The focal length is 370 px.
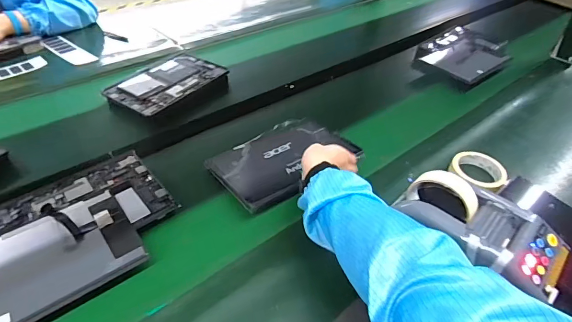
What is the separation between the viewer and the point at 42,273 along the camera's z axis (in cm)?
49.3

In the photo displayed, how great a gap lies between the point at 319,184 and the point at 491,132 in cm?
53.3

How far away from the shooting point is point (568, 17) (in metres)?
1.079

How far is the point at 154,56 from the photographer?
0.952m

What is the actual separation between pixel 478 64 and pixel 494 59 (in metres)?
0.041

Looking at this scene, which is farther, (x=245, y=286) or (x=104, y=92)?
(x=104, y=92)

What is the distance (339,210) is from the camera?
45.0 cm

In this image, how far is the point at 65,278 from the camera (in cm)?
48.7

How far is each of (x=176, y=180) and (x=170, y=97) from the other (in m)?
0.243

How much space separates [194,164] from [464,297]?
513 mm

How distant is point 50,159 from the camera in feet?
2.526

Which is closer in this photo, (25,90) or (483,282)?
(483,282)

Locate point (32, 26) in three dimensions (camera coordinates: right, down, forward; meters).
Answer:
(-0.701, -0.372, 1.016)

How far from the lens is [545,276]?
41.5 centimetres

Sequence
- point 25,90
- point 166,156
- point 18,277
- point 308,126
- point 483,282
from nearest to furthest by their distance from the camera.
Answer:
1. point 483,282
2. point 18,277
3. point 166,156
4. point 308,126
5. point 25,90

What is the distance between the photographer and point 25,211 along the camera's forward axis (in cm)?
56.2

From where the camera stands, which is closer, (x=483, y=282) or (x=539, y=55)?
(x=483, y=282)

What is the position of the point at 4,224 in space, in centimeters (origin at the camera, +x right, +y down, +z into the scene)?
(-41.7, 9.3, 54.3)

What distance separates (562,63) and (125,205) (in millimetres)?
1247

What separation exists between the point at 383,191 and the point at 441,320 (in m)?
0.408

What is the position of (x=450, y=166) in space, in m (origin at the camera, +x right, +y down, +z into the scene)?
(0.312, 0.010, 0.697)

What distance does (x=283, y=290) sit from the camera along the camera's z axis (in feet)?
1.655

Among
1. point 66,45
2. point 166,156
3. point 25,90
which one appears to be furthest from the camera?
point 66,45
